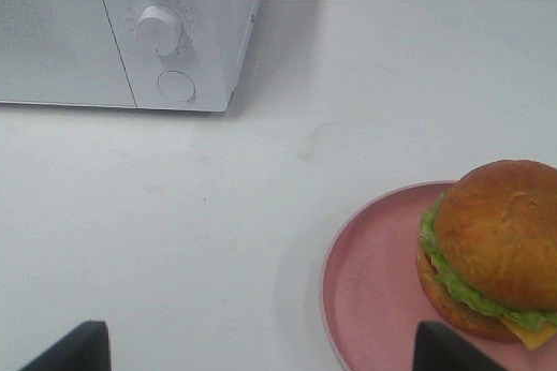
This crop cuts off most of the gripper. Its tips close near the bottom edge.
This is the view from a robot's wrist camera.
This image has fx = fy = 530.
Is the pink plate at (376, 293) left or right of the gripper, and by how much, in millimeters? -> right by 88
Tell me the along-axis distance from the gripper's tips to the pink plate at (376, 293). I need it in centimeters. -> 24.5
